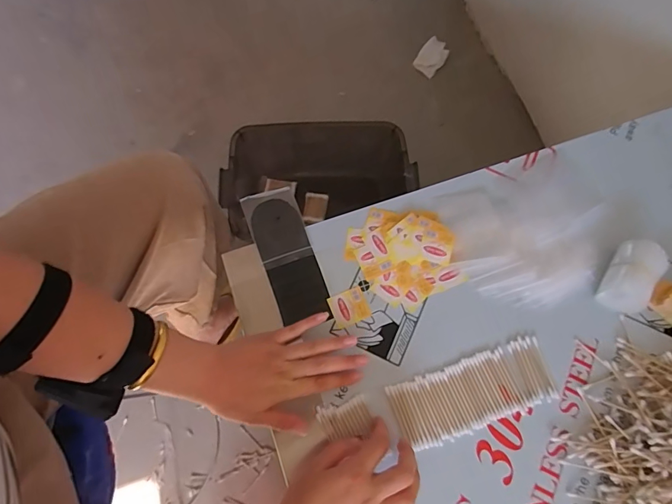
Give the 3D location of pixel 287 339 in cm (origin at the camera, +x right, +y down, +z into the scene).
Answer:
(-5.4, 9.7, 46.6)

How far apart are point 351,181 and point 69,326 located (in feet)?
2.65

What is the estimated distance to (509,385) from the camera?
0.48 m

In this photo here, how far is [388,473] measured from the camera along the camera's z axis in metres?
0.40

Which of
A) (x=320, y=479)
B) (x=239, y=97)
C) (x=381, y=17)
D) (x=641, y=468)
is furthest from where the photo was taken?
(x=381, y=17)

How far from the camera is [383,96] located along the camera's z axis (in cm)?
114.1

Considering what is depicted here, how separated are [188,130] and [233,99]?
14.1cm

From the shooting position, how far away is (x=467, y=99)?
3.730 ft

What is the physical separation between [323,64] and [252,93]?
213mm

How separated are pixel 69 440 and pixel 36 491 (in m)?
0.09

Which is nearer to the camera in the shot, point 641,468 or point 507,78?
point 641,468

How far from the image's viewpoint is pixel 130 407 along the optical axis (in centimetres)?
87.6

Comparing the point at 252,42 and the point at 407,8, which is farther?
the point at 407,8

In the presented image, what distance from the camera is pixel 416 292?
510mm

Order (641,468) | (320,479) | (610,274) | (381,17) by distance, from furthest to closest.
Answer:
(381,17)
(610,274)
(641,468)
(320,479)

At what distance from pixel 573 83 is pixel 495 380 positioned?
90.6cm

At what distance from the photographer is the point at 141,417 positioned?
0.88 metres

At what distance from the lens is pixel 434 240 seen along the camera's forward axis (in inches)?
20.38

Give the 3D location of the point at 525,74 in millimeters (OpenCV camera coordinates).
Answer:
(505, -472, 1117)

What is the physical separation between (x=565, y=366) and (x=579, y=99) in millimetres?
835

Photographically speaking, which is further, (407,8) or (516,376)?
(407,8)

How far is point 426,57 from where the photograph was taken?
1176mm

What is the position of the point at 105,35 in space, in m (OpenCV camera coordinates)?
(-0.618, -0.578, 1.125)
